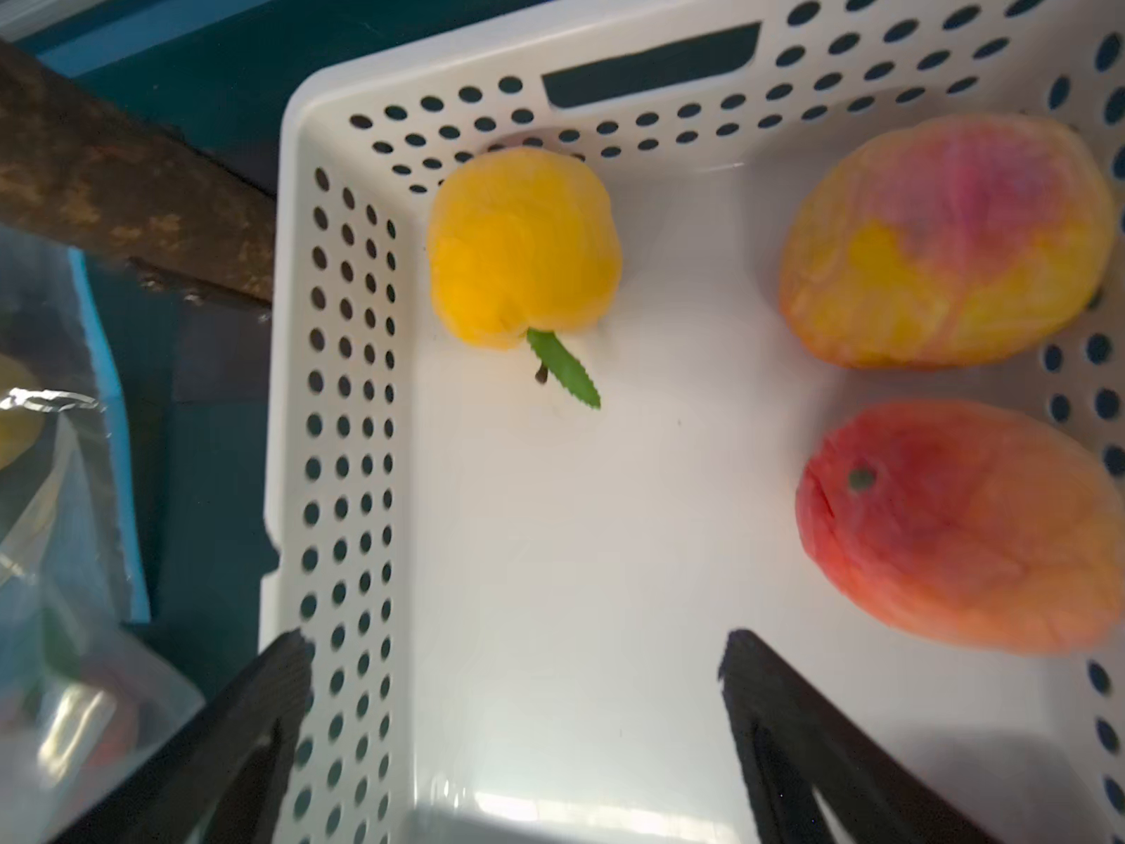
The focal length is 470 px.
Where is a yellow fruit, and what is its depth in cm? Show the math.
Position in the image: (524, 245)
Edges: (428, 256), (617, 286)
Span in the image = sqrt((617 - 428)^2 + (286 - 256)^2) = 191 px
True span: about 7.1 cm
Depth = focal length * true span / span in the image = 470 * 7.1 / 191 = 17.5 cm
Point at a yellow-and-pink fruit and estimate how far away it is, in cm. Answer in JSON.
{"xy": [948, 242], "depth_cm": 12.7}
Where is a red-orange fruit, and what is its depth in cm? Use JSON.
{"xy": [966, 527], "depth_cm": 11.9}
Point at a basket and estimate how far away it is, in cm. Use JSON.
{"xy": [344, 439], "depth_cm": 19.1}
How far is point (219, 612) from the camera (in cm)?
25.7
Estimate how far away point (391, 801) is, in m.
0.206
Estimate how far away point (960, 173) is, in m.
0.127
